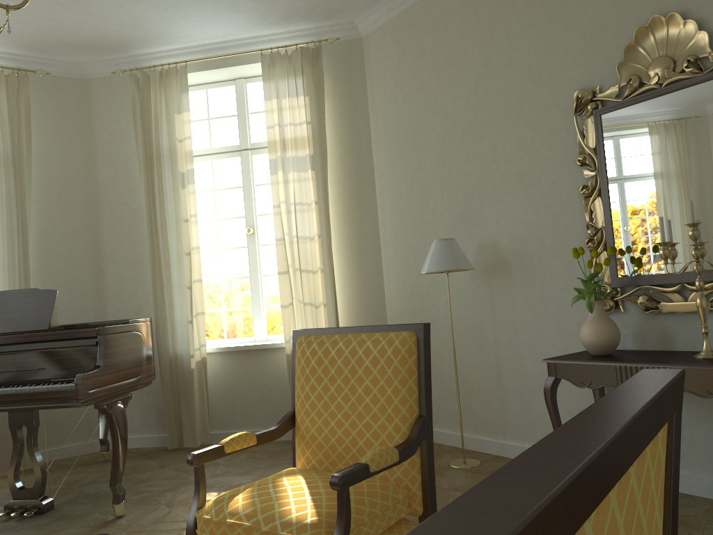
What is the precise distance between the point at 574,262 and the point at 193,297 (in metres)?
3.23

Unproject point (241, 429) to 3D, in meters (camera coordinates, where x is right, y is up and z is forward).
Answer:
(-1.03, -1.45, 5.53)

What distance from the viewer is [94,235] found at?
5.81 m

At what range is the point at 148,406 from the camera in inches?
223

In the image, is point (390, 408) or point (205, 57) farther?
point (205, 57)

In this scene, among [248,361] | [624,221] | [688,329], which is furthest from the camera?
[248,361]

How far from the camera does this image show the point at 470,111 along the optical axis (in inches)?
177

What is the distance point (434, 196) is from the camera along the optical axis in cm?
483

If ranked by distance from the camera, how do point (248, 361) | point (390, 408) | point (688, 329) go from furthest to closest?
point (248, 361), point (688, 329), point (390, 408)

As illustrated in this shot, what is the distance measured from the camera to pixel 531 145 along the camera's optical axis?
4.06 metres

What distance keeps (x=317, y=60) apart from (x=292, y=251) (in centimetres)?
168

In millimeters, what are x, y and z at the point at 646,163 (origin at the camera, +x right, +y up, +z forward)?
(1593, 572, 3392)

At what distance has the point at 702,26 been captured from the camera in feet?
10.4

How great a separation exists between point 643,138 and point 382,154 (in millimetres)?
2364

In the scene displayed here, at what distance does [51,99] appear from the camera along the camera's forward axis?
18.7 ft

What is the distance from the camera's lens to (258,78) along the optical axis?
5.93m

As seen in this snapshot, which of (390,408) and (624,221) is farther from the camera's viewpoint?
(624,221)

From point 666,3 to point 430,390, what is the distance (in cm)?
257

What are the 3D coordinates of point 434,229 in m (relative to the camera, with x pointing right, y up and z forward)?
(0.61, 0.30, 4.84)

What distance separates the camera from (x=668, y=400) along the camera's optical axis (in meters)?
0.64

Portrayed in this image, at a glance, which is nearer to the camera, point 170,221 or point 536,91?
point 536,91

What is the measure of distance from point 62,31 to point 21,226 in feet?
5.45

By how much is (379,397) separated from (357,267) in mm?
3188
